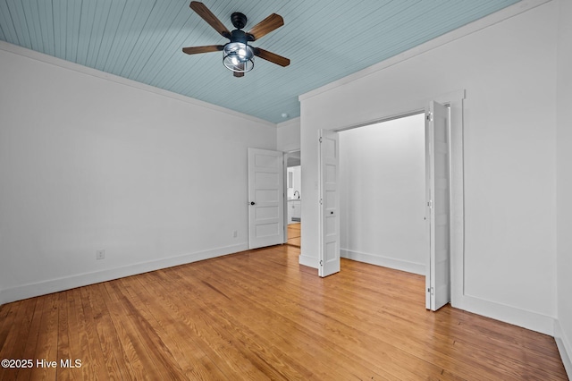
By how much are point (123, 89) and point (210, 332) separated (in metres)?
3.68

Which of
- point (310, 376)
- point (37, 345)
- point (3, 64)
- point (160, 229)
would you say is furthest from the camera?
point (160, 229)

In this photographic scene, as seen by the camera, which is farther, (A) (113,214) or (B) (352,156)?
(B) (352,156)

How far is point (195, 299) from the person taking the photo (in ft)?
9.22

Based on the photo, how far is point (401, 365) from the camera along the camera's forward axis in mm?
1698

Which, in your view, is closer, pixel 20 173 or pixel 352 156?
pixel 20 173

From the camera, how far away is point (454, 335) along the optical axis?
203 cm

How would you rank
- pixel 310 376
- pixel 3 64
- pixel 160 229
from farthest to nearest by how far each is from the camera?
1. pixel 160 229
2. pixel 3 64
3. pixel 310 376

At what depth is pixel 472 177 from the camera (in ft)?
8.06

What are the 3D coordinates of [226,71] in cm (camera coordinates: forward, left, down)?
(333, 84, -168)

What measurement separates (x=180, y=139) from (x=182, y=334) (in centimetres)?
321

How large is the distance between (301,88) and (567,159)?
320cm

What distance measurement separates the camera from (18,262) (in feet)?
9.21

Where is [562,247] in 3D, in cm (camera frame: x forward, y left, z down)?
(186, -218, 45)

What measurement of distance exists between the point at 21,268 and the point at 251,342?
301 centimetres

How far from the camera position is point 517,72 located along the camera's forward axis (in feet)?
7.25

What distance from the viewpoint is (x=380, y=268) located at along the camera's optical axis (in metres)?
3.90

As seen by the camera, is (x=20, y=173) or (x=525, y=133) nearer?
(x=525, y=133)

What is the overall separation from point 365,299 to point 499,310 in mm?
1223

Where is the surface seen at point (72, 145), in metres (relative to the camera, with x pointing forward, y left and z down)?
(3.20, 2.88, -0.61)

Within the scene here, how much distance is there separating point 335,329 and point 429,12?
310 centimetres

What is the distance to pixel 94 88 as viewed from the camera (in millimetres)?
3369

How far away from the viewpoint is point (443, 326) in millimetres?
2170
